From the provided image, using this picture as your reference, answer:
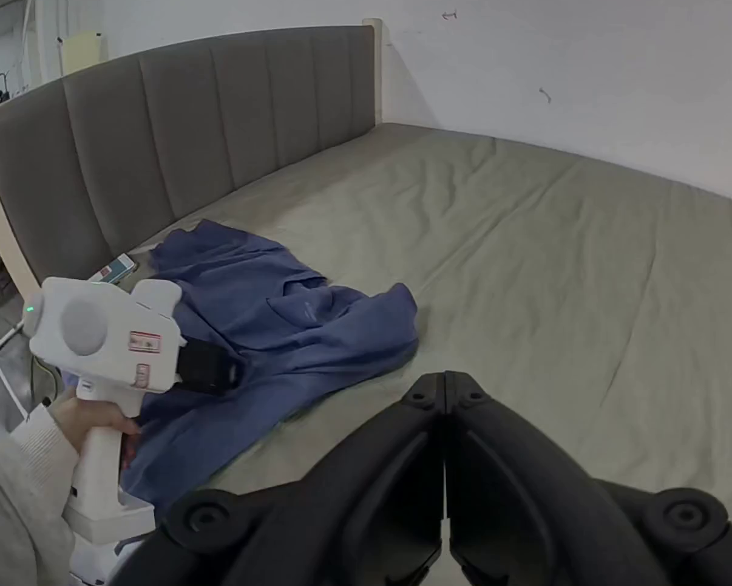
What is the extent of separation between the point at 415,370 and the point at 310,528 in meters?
0.33

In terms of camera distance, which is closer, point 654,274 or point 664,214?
point 654,274

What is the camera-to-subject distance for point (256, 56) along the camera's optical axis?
2.157 feet

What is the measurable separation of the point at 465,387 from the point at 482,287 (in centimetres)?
37.8

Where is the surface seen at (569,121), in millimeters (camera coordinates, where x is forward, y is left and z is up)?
(807, -595, 503)

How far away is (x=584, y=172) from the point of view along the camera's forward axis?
28.54 inches

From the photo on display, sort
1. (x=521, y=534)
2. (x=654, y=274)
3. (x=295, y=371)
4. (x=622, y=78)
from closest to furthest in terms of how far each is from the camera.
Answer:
(x=521, y=534)
(x=295, y=371)
(x=654, y=274)
(x=622, y=78)

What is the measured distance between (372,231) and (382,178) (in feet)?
0.75

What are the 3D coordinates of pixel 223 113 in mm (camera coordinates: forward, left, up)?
(664, 335, 376)

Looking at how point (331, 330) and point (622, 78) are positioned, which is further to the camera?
point (622, 78)

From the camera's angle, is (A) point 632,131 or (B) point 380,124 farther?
(B) point 380,124

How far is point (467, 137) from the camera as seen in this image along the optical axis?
95.4 centimetres

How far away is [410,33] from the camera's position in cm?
91.2

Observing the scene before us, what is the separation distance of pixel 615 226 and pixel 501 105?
59.9cm

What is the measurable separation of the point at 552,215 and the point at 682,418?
0.44 meters

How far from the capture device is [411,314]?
15.01 inches

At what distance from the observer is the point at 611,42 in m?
0.59

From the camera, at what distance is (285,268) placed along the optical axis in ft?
1.68

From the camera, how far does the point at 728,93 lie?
0.45m

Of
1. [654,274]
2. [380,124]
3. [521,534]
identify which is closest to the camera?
[521,534]

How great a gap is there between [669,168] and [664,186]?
0.12m

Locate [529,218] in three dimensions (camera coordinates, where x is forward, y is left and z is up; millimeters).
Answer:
(574, -300, 133)

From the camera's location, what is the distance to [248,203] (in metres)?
0.70
